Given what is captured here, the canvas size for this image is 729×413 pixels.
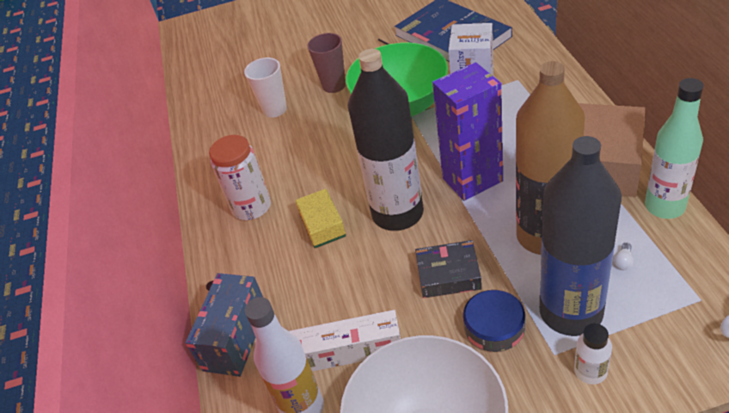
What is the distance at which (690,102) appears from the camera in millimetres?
945

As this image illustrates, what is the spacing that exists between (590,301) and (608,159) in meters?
0.27

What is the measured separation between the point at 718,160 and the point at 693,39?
25.5 centimetres

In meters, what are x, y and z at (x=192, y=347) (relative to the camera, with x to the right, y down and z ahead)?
(-0.235, 0.193, 0.976)

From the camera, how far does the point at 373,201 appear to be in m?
1.12

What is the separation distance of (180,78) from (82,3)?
1.787 ft

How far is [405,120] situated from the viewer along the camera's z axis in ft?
3.32

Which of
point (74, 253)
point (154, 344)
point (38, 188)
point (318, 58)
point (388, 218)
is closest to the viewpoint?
point (74, 253)

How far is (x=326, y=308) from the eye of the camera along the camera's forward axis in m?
1.07

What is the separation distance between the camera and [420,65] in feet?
4.57

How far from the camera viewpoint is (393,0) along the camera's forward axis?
1642mm

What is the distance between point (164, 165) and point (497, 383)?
71.4 cm

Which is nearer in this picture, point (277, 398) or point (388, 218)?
point (277, 398)

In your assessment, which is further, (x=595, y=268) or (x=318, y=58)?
(x=318, y=58)

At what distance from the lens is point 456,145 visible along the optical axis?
3.591ft

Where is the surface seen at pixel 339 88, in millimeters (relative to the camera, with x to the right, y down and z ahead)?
(-51, -237, 1429)

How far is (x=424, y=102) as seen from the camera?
127.5 cm

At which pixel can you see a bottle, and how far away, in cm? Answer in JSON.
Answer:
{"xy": [542, 148], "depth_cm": 92.1}
